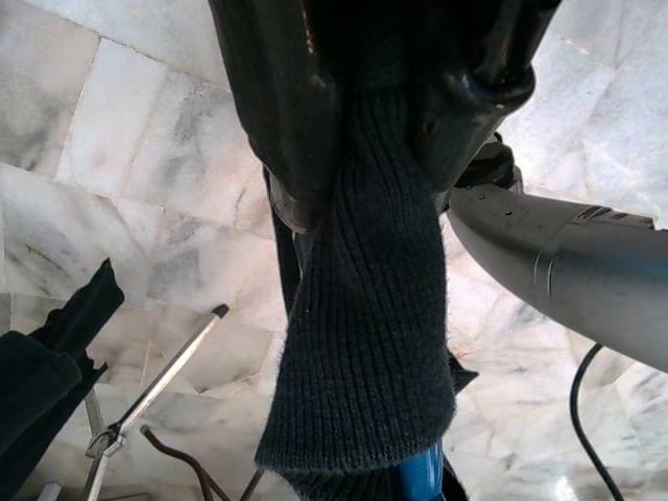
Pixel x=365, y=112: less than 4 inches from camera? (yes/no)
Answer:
Yes.
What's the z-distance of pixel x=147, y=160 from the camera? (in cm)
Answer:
82.0
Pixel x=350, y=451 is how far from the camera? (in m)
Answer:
0.063
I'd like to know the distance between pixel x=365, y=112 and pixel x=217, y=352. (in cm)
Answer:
113.8
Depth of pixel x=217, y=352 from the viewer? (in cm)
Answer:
112.3
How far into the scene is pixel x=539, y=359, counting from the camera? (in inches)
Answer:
46.0
